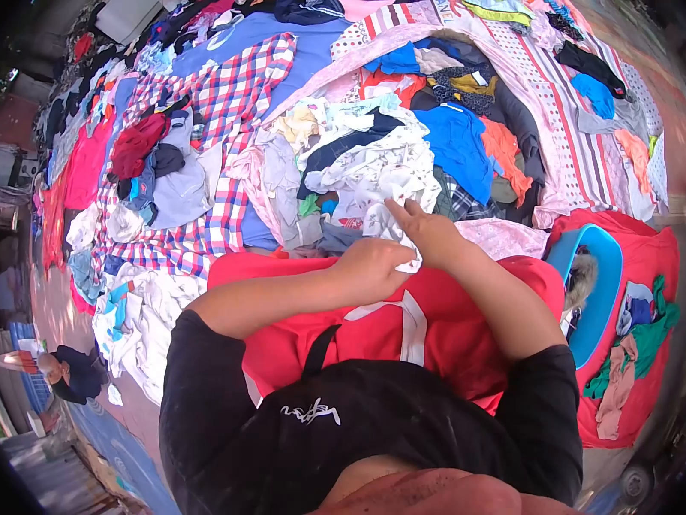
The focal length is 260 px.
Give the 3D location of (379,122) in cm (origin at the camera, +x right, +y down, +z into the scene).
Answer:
(11.3, -42.1, 73.9)

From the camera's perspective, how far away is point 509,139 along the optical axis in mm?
678

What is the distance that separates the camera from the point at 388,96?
33.06 inches

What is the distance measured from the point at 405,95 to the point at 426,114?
0.114 m

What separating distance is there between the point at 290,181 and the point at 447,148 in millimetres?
551

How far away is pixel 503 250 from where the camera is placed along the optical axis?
62.4cm

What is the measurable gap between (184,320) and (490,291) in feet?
1.468

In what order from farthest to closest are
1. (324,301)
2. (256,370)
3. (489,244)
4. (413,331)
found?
1. (489,244)
2. (413,331)
3. (256,370)
4. (324,301)

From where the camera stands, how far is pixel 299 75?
99.3 cm

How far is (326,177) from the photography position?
73.2cm

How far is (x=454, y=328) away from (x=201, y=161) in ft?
3.878

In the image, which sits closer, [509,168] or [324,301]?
[324,301]

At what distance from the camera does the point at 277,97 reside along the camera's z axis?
0.999 m

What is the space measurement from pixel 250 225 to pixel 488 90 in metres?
1.046

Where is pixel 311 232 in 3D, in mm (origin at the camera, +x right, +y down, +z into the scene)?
(-103, -80, 847)

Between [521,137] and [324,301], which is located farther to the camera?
[521,137]

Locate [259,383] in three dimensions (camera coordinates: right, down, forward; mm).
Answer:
(-164, 247, 455)

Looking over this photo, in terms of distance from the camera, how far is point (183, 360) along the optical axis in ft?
0.915

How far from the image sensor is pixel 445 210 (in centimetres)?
66.2

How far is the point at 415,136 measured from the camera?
0.668 meters

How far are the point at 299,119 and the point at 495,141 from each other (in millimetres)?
695

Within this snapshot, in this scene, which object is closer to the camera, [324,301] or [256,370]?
[324,301]

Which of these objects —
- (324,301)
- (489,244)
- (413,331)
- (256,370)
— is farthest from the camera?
(489,244)
